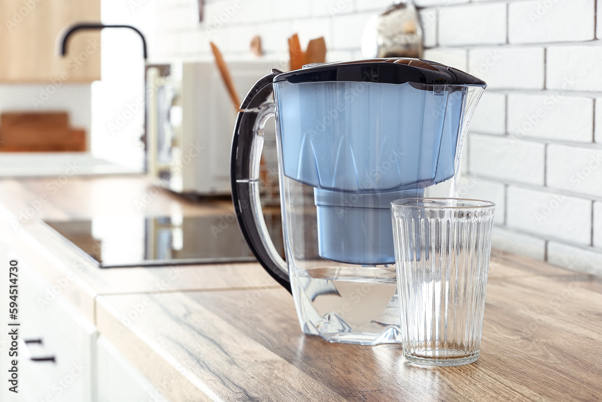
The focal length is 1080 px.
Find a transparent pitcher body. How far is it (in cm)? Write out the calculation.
Position in the image: (348, 181)
Opposite edges: (303, 330), (384, 60)
Span in the image = √((384 - 303)² + (330 - 60)²) = 282 px
Real span ≈ 26.2 cm
Depth = focal length × real span / span in the image = 1080 × 26.2 / 282 = 100.3 cm
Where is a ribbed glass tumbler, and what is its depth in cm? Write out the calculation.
Position in the image: (442, 276)
Opposite edges: (440, 364), (443, 198)
Span in the image = √((443 - 440)² + (364 - 198)²) = 166 px
Real span ≈ 14.6 cm
Depth = focal length × real span / span in the image = 1080 × 14.6 / 166 = 95.0 cm
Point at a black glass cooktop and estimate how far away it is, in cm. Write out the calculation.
Position in the image: (161, 240)
Opposite edges: (49, 229), (282, 240)
Span in the image = √((282 - 49)² + (240 - 229)²) = 233 px
Real span ≈ 35.3 cm
Depth = focal length × real span / span in the image = 1080 × 35.3 / 233 = 163.6 cm
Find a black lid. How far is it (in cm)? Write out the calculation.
Position in the image: (382, 72)
Opposite edges: (277, 75), (483, 81)
Span in the image = √((483 - 277)² + (81 - 75)²) = 206 px
Real span ≈ 18.6 cm
Depth = focal length × real span / span in the image = 1080 × 18.6 / 206 = 97.5 cm
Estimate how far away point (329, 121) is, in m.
0.999
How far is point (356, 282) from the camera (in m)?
1.009
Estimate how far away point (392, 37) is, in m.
1.784
